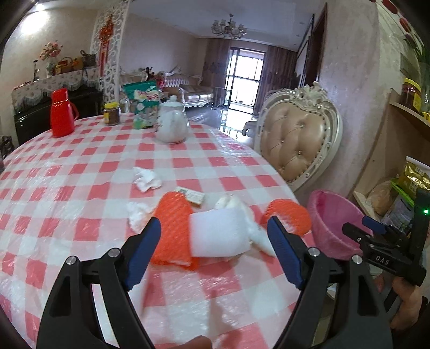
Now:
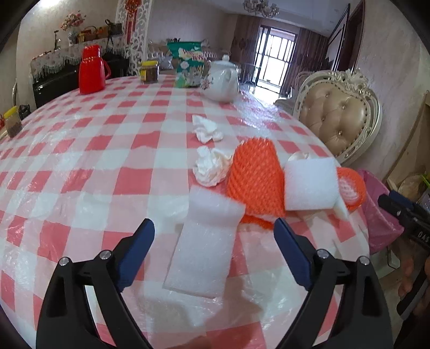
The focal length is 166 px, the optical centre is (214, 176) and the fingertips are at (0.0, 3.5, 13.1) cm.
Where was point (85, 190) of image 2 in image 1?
[54, 236]
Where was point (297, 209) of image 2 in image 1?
[202, 256]
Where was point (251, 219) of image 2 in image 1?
[167, 263]
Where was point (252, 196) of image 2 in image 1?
[160, 247]
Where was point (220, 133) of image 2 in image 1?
[158, 181]
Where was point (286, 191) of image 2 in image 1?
[191, 241]
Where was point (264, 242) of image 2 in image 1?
[182, 280]
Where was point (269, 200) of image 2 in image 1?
[176, 249]
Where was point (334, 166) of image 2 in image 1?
[238, 215]
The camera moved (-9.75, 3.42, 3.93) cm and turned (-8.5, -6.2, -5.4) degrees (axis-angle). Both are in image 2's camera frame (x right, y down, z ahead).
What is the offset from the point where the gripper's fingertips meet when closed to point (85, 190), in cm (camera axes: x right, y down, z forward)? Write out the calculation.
Same point in image 1: (54, 236)
Lens distortion: too large to triangulate
Estimated depth: about 19.4 cm
Right of the camera: about -19.6 cm
Down from the camera: about 2.1 cm
Offset = (right, down, depth) - fingertips = (-19.6, 2.1, 19.4) - (0.0, 3.5, 13.1) = (-19.6, -1.4, 6.3) cm
Between the fingers? no
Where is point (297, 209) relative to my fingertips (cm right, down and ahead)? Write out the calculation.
Same point in image 1: (202, 256)
Lens distortion: too large to triangulate
Estimated depth: about 16.7 cm
Right of the camera: about 9.3 cm
Down from the camera: about 3.8 cm
Offset = (right, down, depth) - fingertips = (9.3, 3.8, 16.7) - (0.0, 3.5, 13.1) = (9.3, 0.3, 3.6) cm
Between the fingers? no
